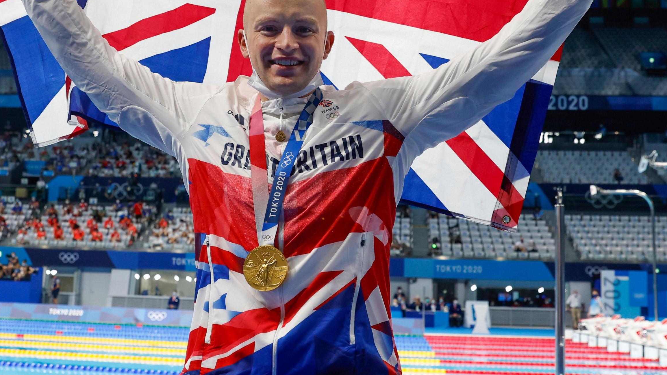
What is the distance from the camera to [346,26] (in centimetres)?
278

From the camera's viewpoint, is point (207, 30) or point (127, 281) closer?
point (207, 30)

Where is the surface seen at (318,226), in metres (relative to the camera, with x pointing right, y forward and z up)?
(-0.03, 1.35, -0.08)

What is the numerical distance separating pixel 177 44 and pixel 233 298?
1.69 meters

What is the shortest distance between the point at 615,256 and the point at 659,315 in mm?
2337

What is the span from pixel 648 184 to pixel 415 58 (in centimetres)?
2518

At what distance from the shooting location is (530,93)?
2.39m

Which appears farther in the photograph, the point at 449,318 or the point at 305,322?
the point at 449,318

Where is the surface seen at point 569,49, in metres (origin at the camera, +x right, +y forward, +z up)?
(10.27, 31.09, 6.05)

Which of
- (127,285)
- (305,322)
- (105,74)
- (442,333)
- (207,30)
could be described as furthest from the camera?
(127,285)

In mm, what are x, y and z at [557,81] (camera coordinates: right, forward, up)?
(9182, 29254, 4375)

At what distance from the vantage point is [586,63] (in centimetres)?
2946

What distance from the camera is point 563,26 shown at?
1485mm

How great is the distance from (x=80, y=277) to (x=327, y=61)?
816 inches

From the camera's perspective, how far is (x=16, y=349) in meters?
10.6

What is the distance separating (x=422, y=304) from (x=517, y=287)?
3683mm

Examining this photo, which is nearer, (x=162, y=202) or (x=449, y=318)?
(x=449, y=318)

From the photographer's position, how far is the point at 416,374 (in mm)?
9904

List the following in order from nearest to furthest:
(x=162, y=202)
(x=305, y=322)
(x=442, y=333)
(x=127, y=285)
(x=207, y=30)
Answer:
(x=305, y=322) < (x=207, y=30) < (x=442, y=333) < (x=127, y=285) < (x=162, y=202)

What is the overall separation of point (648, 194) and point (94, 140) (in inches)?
862

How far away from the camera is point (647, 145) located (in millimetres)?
28442

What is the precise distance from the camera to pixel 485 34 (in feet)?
8.60

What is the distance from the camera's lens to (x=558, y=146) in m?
28.7
